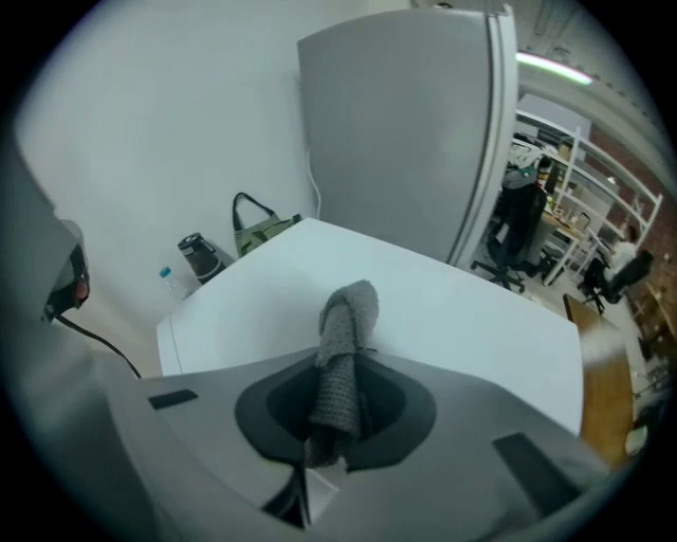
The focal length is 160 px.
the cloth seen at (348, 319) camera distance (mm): 101
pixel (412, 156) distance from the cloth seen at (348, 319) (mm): 467
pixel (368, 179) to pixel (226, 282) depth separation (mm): 278
